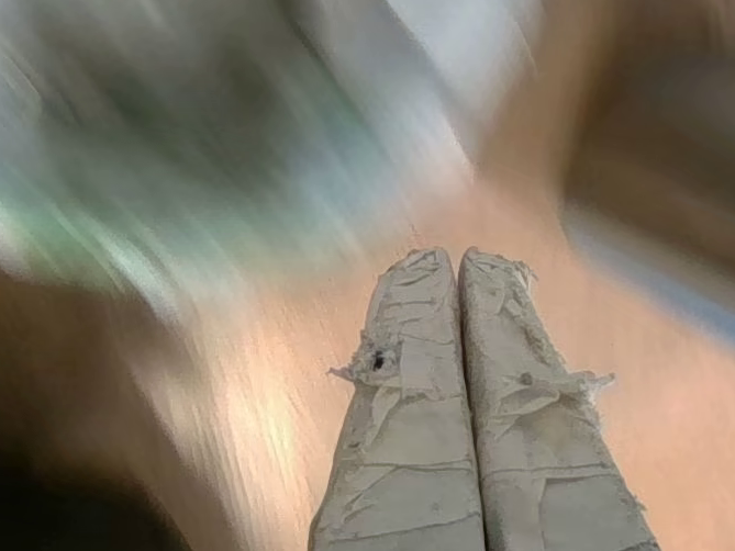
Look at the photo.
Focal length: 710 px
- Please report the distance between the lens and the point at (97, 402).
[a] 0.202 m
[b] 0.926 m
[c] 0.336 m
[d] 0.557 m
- [d] 0.557 m
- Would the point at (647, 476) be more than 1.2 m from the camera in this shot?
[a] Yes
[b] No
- [b] No
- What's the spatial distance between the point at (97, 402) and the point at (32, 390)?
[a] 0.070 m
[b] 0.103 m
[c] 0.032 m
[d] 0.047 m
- [d] 0.047 m
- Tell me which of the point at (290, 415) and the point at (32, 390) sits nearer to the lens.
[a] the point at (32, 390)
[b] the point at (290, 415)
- [a] the point at (32, 390)
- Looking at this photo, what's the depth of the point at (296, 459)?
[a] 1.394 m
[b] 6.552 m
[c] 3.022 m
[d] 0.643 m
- [d] 0.643 m
